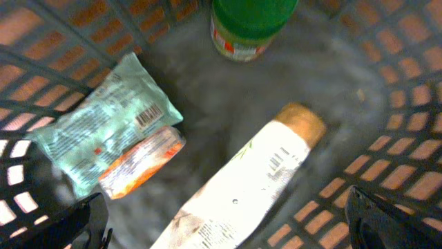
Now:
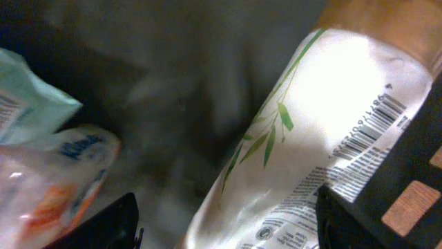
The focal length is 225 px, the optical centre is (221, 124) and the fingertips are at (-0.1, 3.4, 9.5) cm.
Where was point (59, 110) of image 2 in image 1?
[173, 120]
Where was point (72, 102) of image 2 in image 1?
[179, 118]
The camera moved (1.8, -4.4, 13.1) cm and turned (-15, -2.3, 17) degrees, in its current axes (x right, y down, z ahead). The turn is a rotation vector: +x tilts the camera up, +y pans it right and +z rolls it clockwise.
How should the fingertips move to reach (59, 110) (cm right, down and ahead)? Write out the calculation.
Same point in image 1: (173, 120)
Lens distortion: small
With the camera's turn undone = (173, 120) rotated by (15, 2.3, -17) degrees = (173, 74)
Parallax in x = 173 - 59 = 114 px
Pixels from centre = 173 - 221 = -48 px
Depth = (focal length * move right - pixels from centre * move ahead) / parallax = (225 * 1.8 - (-48) * 13.1) / 114 = (405 - (-628.8)) / 114 = 1033.8 / 114 = 9.1 cm
Right of the camera = (x - centre x) * depth / focal length = (59 - 221) * 9.1 / 225 = -6.6 cm
Down from the camera = (y - centre y) * depth / focal length = (110 - 124) * 9.1 / 225 = -0.6 cm
From the fingertips = (right, down, depth) - fingertips = (-6.6, -0.6, 9.1) - (-0.1, 3.4, 9.5) = (-6.5, -4.0, -0.4) cm
If I closed now, would that point be between the fingertips? no
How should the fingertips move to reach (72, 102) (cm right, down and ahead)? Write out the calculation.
Same point in image 1: (179, 118)
Lens distortion: small
With the camera's turn undone = (179, 118) rotated by (15, 2.3, -17) degrees = (178, 70)
Parallax in x = 178 - 72 = 106 px
Pixels from centre = 178 - 221 = -43 px
Depth = (focal length * move right - pixels from centre * move ahead) / parallax = (225 * 1.8 - (-43) * 13.1) / 106 = (405 - (-563.3)) / 106 = 968.3 / 106 = 9.1 cm
Right of the camera = (x - centre x) * depth / focal length = (72 - 221) * 9.1 / 225 = -6.0 cm
Down from the camera = (y - centre y) * depth / focal length = (102 - 124) * 9.1 / 225 = -0.9 cm
From the fingertips = (right, down, depth) - fingertips = (-6.0, -0.9, 9.1) - (-0.1, 3.4, 9.5) = (-5.9, -4.3, -0.4) cm
If I closed now, would that point be between the fingertips? no
